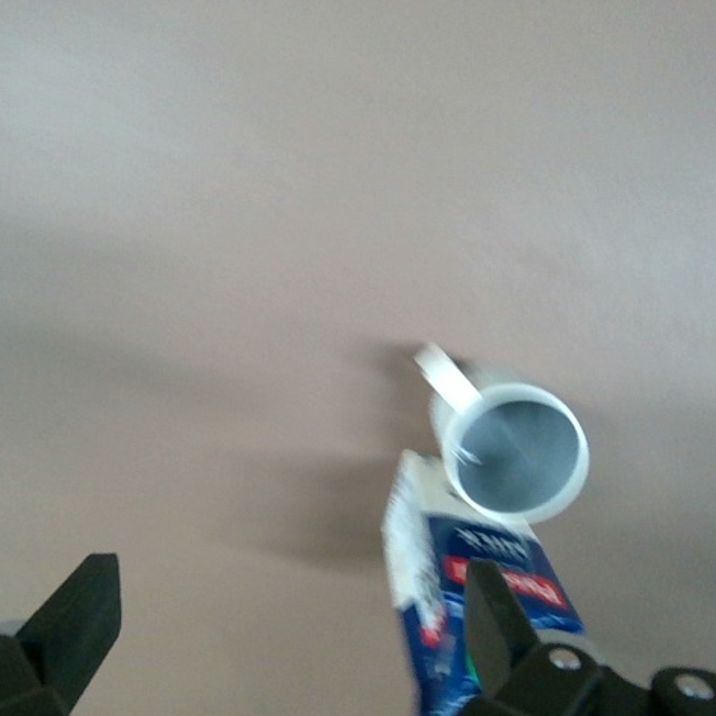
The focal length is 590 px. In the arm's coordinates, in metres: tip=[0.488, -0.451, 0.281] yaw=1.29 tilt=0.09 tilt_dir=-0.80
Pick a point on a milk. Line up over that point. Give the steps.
Milk: pixel (448, 604)
Spot straight below the gripper: (334, 388)
Error right in the picture ≈ 0.060 m
Error up in the picture ≈ -0.071 m
Picture right, in the arm's axes = (cos(yaw), sin(yaw)) = (cos(1.29), sin(1.29)) = (0.277, 0.961)
Picture up, in the arm's axes = (-sin(yaw), cos(yaw)) = (-0.961, 0.277)
Move = error right × picture right + error up × picture up = 0.060 × (0.277, 0.961) + (-0.071) × (-0.961, 0.277) = (0.085, 0.038) m
New position = tip + move = (0.488, -0.451) + (0.085, 0.038) = (0.573, -0.413) m
Length of the move = √(0.085² + 0.038²) = 0.093 m
Lined up before the move (within 0.02 m)? 0.093 ≥ 0.02, so no
